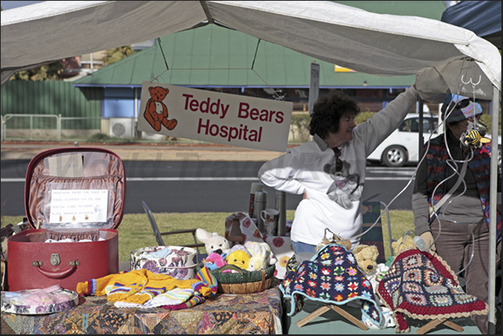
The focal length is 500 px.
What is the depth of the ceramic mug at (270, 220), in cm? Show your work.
Opposite edges: (269, 208), (269, 235)
Real size ≈ 21.8 cm
Apparent size = 235 - 208 = 27 px
Distance = focal length · real size / apparent size = 500 · 21.8 / 27 = 403.7 cm
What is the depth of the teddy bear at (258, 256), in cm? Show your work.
Opposite edges: (244, 243), (276, 261)
Real size ≈ 20.5 cm
Apparent size = √((276 - 244)² + (261 - 243)²) = 37 px
Distance = focal length · real size / apparent size = 500 · 20.5 / 37 = 277.0 cm
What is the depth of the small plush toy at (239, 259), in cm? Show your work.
Opposite edges: (226, 255), (248, 263)
Real size ≈ 13.2 cm
Apparent size = √((248 - 226)² + (263 - 255)²) = 23 px
Distance = focal length · real size / apparent size = 500 · 13.2 / 23 = 287.0 cm
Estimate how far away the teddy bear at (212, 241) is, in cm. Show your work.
Opposite edges: (196, 236), (230, 246)
Real size ≈ 22.7 cm
Apparent size = √((230 - 196)² + (246 - 236)²) = 35 px
Distance = focal length · real size / apparent size = 500 · 22.7 / 35 = 324.3 cm
